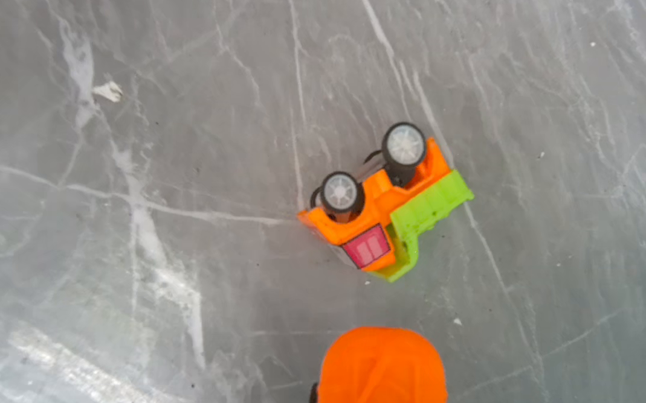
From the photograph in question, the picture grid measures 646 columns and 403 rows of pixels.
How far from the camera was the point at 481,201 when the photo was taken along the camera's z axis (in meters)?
0.148

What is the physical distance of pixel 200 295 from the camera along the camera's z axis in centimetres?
13.4

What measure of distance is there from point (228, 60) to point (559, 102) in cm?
12.8

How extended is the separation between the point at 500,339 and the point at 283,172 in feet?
0.319

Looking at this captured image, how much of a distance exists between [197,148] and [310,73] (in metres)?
0.045

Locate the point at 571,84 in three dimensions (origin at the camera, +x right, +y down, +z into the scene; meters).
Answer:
(0.103, -0.045, 0.157)

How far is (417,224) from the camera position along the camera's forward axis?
118 millimetres

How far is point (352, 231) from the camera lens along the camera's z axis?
0.374 feet

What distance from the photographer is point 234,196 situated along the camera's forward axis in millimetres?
139

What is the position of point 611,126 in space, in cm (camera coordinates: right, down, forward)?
(12.1, -2.9, 15.8)

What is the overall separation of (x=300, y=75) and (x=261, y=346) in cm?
8.7

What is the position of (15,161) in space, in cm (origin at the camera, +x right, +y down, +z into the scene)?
(-9.0, -1.1, 13.4)

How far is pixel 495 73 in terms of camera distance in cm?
15.4

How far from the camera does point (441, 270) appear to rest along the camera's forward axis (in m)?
0.143

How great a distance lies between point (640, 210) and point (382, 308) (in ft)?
0.384

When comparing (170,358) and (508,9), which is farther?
(508,9)

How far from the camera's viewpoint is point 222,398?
0.131 m

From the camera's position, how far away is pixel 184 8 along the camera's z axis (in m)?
0.145

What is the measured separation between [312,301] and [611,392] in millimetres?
124

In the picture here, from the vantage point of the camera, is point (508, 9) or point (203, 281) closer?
point (203, 281)
